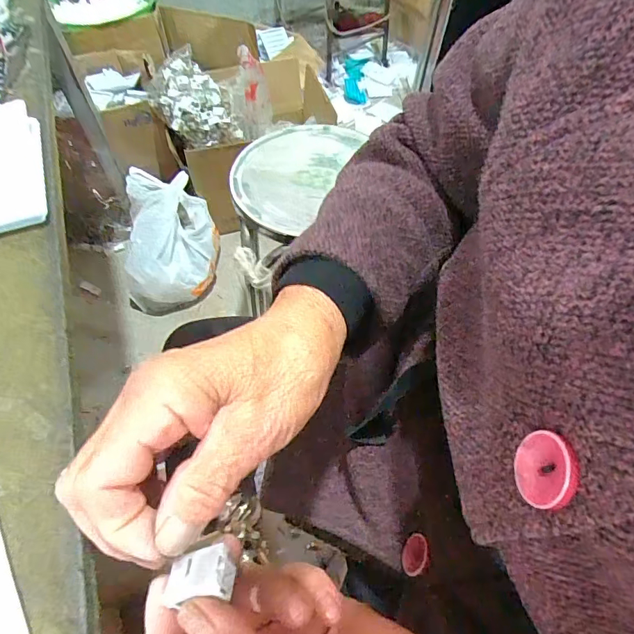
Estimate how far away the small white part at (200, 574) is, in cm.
18.2
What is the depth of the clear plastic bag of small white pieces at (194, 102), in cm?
111.0
